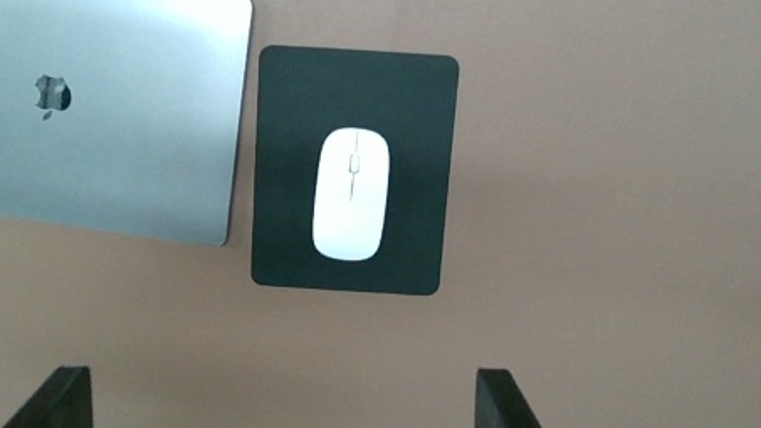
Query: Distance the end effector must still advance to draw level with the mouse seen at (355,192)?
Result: Roughly 15.2 in
